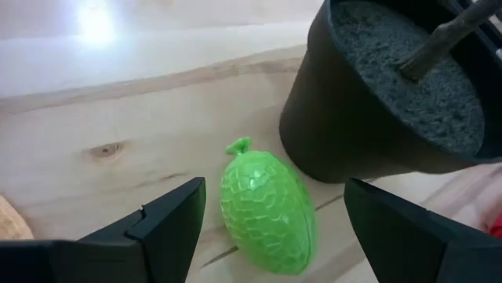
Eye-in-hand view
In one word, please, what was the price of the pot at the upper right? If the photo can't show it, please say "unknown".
Unknown
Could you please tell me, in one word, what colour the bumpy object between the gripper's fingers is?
Green
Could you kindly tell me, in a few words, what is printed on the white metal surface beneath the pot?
The surface is light wood, not metal.
